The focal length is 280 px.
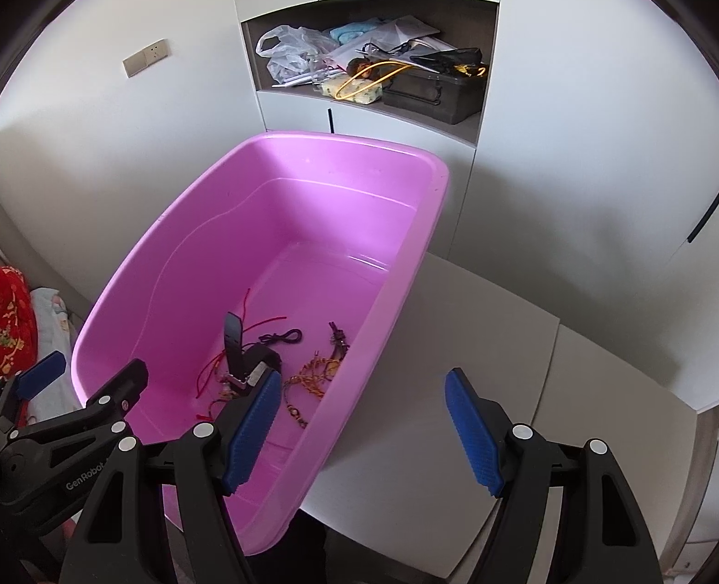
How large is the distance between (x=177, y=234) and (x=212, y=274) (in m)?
0.07

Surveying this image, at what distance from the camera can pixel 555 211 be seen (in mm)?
504

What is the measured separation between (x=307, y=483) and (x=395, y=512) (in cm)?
20.4

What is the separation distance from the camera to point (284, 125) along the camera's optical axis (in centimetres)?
103.0

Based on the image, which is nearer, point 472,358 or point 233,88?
point 472,358

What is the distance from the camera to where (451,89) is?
0.54 meters

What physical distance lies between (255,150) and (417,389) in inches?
13.74

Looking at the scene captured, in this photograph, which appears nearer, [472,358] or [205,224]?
[205,224]

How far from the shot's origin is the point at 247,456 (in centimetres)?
7.1

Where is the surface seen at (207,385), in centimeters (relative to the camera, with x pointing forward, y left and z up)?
(31.8, 20.1, -12.0)

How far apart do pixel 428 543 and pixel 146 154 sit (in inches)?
54.03

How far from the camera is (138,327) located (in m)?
0.22

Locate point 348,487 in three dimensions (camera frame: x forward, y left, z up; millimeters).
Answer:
(258, 13, -214)

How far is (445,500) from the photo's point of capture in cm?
24.1

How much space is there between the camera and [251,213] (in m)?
0.34

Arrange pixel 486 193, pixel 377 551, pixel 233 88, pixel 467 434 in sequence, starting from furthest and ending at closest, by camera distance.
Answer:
1. pixel 233 88
2. pixel 486 193
3. pixel 377 551
4. pixel 467 434

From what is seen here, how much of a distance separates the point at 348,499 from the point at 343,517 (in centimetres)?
2.3

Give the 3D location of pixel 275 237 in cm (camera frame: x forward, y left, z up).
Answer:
(39.7, 12.2, 8.0)

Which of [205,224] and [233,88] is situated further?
[233,88]

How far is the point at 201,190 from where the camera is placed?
256 millimetres

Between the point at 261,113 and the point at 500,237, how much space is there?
1152mm

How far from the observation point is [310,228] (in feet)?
1.35

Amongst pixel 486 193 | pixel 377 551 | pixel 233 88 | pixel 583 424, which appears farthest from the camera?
pixel 233 88
